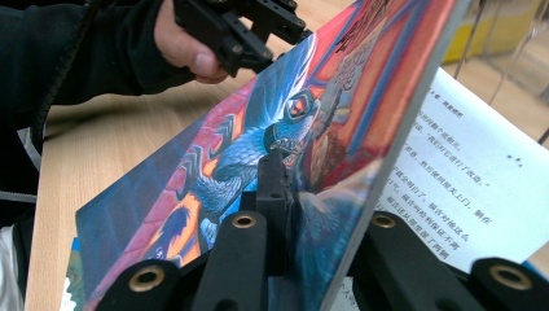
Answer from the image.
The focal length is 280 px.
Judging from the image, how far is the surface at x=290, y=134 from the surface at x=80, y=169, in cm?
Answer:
Roughly 27 centimetres
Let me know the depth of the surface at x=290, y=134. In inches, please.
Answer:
Roughly 5 inches
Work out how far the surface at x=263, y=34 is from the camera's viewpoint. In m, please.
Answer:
Roughly 0.25 metres
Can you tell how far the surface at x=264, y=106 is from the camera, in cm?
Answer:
Roughly 15 centimetres
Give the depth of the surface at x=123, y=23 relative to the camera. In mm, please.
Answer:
Roughly 266 millimetres
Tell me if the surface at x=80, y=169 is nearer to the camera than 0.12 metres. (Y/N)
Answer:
N
